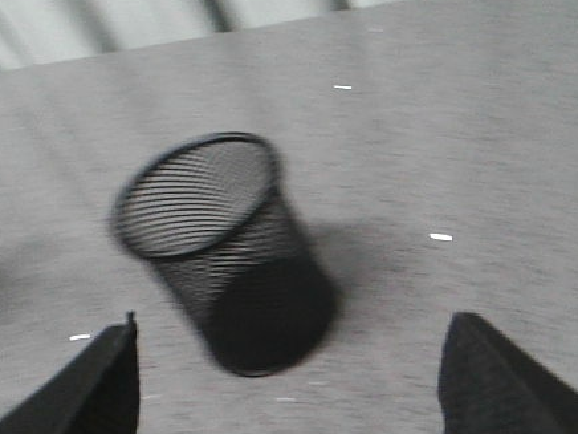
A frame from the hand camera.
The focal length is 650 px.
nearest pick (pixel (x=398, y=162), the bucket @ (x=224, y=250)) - the bucket @ (x=224, y=250)
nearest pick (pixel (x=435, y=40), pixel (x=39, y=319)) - pixel (x=39, y=319)
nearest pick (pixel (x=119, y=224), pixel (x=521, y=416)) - pixel (x=521, y=416)
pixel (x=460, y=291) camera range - 13.2 inches
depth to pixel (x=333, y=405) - 12.3 inches
